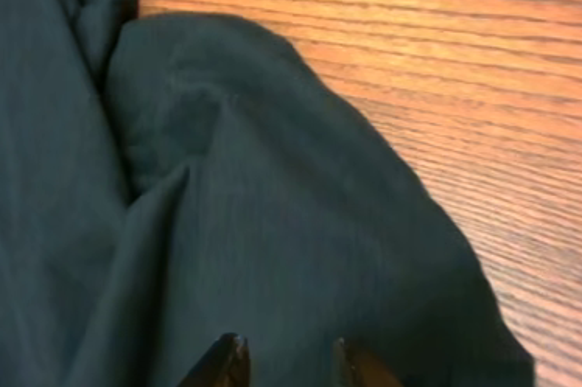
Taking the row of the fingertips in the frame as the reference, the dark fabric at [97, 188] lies above it.
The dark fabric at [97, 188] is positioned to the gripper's left.
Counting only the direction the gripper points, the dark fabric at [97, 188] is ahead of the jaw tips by 11.4 cm.
